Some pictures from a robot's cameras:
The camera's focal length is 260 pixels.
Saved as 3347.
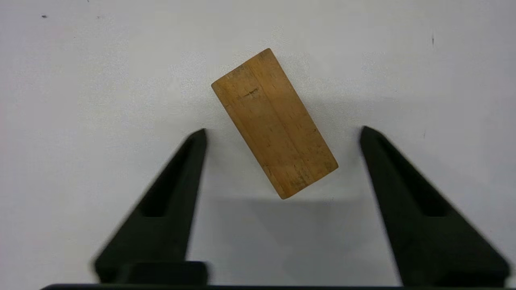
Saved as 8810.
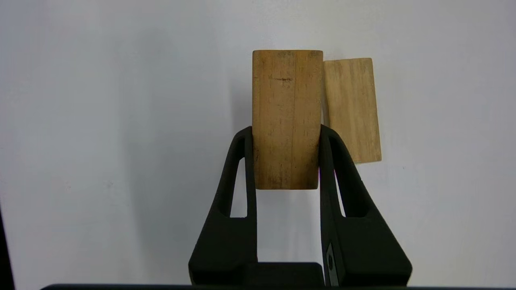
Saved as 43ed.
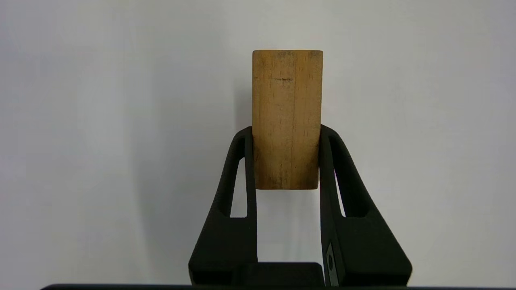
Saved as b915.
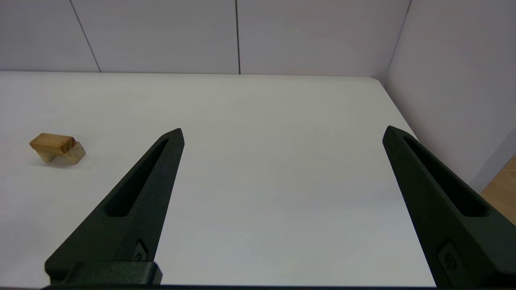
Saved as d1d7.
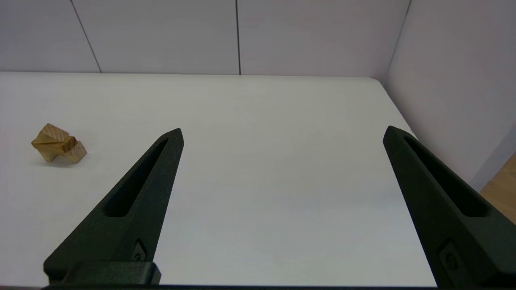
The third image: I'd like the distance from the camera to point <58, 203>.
Roughly 17.0 cm
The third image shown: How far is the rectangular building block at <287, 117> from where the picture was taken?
Roughly 12.2 cm
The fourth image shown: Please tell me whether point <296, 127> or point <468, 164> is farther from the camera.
Point <296, 127>
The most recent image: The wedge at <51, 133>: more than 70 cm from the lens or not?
No
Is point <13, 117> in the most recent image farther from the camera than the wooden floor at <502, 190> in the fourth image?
Yes
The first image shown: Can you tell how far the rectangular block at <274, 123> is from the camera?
Roughly 12.7 cm
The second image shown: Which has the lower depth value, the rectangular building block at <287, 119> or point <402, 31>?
The rectangular building block at <287, 119>
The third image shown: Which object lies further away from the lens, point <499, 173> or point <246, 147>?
Point <499, 173>
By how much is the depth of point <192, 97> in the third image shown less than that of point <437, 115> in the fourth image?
28.5 cm
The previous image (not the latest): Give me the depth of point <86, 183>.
Roughly 39.6 cm
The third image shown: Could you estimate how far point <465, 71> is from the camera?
Roughly 19.5 cm
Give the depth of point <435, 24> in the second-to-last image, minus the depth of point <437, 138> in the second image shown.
27.7 cm
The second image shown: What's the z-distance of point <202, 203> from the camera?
Roughly 17.8 cm
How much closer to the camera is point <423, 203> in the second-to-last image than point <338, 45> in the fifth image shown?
52.2 cm
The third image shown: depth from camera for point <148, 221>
Roughly 17.5 cm
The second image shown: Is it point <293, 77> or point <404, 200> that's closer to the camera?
Point <293, 77>
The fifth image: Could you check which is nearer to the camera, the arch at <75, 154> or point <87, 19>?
The arch at <75, 154>
